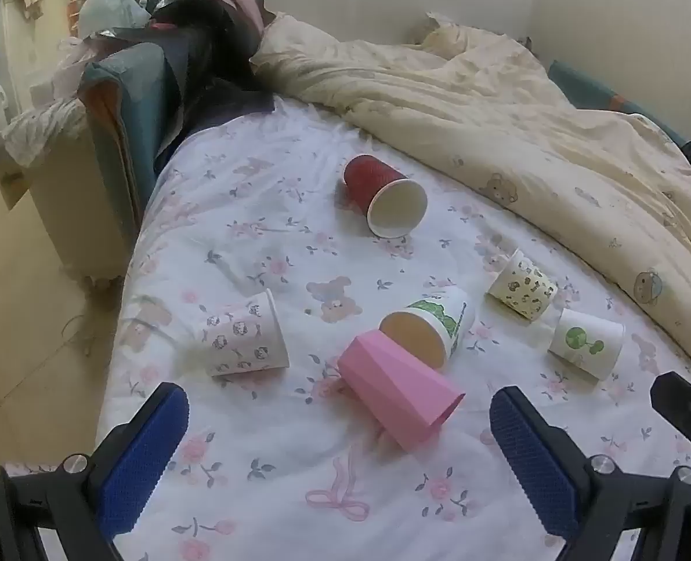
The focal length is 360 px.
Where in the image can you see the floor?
[6,320]

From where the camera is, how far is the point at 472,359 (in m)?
0.343

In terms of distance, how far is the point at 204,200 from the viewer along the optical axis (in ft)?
1.470

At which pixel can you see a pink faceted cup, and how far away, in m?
(400, 398), 0.252 m

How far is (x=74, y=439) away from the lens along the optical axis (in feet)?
2.055

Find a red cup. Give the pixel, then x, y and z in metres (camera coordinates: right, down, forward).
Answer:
[383, 195], at (0.047, -0.105, 0.431)

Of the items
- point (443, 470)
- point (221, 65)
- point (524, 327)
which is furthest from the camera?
point (221, 65)

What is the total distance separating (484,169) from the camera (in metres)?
0.540

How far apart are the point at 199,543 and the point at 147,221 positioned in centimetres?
39.5

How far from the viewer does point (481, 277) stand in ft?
1.450

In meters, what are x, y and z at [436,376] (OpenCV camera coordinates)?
(0.070, 0.074, 0.262)

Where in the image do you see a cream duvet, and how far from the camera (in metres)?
(539, 134), 0.708 metres

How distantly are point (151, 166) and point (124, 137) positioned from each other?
88 millimetres

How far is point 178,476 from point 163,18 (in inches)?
44.55

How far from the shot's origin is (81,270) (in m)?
0.818

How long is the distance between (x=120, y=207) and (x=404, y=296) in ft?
1.430

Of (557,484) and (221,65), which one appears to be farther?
(221,65)

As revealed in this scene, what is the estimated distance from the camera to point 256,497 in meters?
0.223

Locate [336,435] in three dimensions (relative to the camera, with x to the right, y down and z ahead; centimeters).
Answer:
(-0.7, 12.7, 27.3)

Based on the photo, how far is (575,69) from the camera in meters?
1.128

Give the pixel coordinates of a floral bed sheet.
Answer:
[278, 552]

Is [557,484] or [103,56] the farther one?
[103,56]
